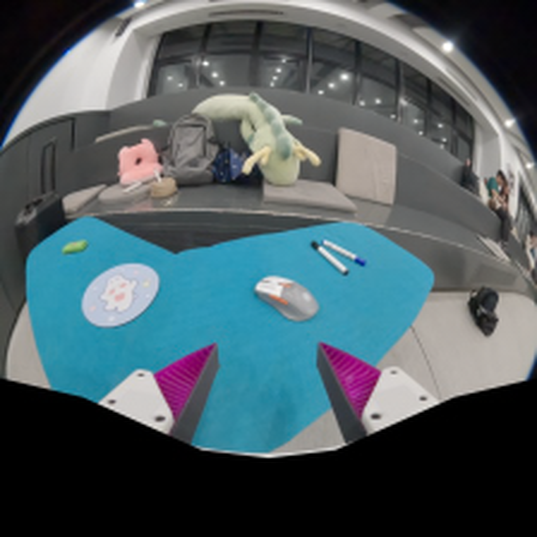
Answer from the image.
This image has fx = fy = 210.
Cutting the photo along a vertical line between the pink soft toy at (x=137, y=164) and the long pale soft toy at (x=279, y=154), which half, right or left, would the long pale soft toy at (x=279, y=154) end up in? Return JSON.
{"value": "right"}
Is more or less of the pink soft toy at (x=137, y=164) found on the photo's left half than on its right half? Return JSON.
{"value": "more"}
